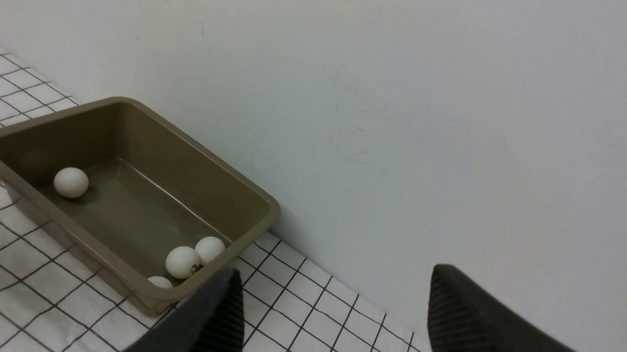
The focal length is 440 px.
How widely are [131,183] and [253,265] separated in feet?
0.722

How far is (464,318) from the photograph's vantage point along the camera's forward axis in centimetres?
9.4

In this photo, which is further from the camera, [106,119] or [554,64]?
[106,119]

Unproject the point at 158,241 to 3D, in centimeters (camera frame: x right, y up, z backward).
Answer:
(-22.1, -7.8, -59.9)

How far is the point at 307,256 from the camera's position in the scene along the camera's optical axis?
690 millimetres

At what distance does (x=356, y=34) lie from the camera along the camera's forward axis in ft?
1.670

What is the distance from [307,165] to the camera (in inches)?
24.23

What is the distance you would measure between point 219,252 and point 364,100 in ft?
0.885

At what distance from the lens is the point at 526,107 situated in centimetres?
46.6

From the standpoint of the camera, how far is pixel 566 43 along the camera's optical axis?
1.400 feet

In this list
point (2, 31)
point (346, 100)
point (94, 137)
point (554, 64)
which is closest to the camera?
point (554, 64)

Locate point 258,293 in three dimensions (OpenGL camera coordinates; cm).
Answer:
(-8.7, -14.9, -60.4)

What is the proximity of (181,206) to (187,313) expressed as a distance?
0.604 meters

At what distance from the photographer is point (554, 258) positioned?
523mm

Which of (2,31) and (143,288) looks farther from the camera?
(2,31)

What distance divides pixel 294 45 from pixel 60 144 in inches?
13.00

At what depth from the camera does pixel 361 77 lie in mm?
528

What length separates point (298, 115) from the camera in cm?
58.7

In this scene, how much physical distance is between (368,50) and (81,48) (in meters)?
0.479

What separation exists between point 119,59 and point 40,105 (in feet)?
0.550

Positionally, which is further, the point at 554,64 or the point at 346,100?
the point at 346,100

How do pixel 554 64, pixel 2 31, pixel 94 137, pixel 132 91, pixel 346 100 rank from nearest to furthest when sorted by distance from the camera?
pixel 554 64 < pixel 346 100 < pixel 94 137 < pixel 132 91 < pixel 2 31

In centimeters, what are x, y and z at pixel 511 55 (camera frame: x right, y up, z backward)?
(19.0, 13.1, -45.1)
